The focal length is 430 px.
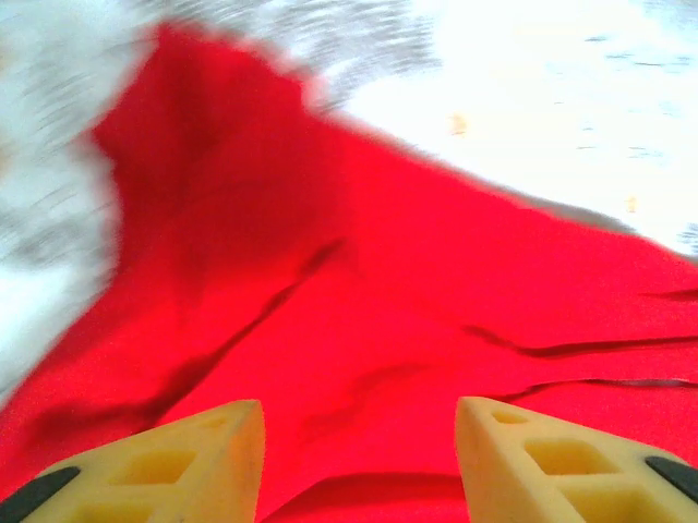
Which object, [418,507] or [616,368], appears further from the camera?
[616,368]

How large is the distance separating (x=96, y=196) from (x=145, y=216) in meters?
0.021

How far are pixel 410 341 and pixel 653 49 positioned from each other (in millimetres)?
277

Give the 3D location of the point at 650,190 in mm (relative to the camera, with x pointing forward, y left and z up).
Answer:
(287, -204, 49)

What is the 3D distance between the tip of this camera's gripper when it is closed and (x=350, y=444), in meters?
0.119

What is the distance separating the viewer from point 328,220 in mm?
204

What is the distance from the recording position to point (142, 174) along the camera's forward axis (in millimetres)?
178

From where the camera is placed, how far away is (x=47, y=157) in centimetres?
16.8

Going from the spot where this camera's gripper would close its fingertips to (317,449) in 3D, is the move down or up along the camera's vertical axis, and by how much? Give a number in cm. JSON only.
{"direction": "down", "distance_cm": 5.2}

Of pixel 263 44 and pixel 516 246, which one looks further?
pixel 516 246

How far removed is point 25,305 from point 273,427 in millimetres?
111

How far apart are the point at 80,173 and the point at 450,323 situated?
7.32 inches

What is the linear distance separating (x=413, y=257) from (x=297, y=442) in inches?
4.15

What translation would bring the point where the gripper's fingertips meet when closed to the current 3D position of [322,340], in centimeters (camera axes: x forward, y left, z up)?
(10.8, 1.6, -0.3)

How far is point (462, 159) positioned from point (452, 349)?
0.342 ft

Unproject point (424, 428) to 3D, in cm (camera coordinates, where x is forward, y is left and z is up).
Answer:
(21.4, -3.6, -8.4)

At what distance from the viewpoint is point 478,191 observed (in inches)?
9.20

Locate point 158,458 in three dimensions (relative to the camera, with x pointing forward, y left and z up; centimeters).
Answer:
(7.2, 3.3, -3.4)

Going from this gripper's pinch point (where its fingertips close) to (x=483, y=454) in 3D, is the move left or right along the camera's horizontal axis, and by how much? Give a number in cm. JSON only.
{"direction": "right", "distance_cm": 2.2}

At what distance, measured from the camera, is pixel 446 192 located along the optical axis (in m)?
0.226

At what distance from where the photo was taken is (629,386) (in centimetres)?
26.6

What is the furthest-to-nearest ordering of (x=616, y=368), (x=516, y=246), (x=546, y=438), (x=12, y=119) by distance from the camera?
(x=616, y=368) → (x=516, y=246) → (x=12, y=119) → (x=546, y=438)

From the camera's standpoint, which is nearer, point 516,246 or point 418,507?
point 418,507

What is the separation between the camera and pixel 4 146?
0.537 feet

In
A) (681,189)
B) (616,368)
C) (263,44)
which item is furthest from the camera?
(681,189)

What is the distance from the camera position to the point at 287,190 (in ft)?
0.636

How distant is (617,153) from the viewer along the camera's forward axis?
0.914 feet
